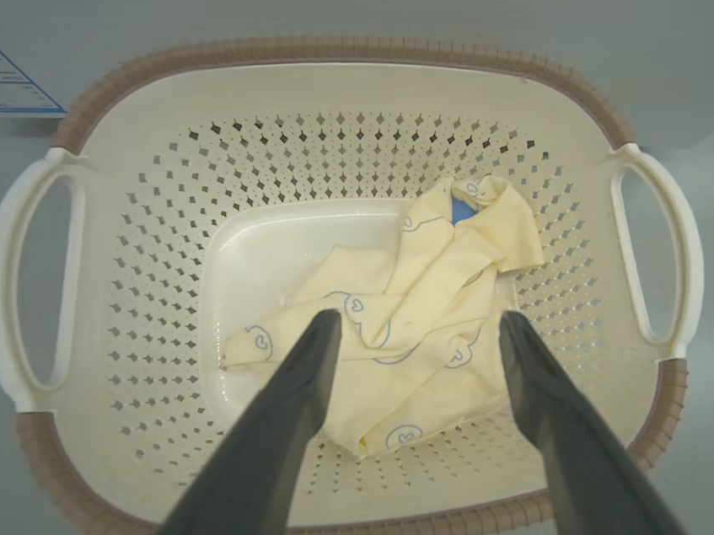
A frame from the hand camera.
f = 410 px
Question: Give an estimate of the distance between the spot at pixel (198, 501) and the cream perforated basket seen at (160, 222).
a) 25.2cm b) 35.6cm c) 17.9cm
Answer: a)

Question: Let me know the depth of the cream perforated basket seen at (160, 222).
a) 28.5cm b) 42.8cm c) 19.0cm d) 12.6cm
Answer: a)

Question: If I'm looking through this camera, how far away is the spot at pixel (539, 89)?
a) 13.4cm b) 22.1cm
Answer: b)

Question: Is the spot at pixel (198, 501) less than 10cm out from the lens?
a) Yes b) No
Answer: a)

Question: what is distance between the crumpled cream-yellow garment seen at (422, 306) and the spot at pixel (532, 149)
a) 3.5cm b) 12.7cm c) 6.6cm
Answer: b)

Question: Tell me: the spot at pixel (351, 187) or the spot at pixel (532, 149), which is nearer the camera?
a) the spot at pixel (351, 187) b) the spot at pixel (532, 149)
Answer: b)

Question: what is distance of the crumpled cream-yellow garment seen at (422, 306) to the camera
a) 27.5cm b) 5.6cm c) 16.2cm d) 9.6cm
Answer: a)

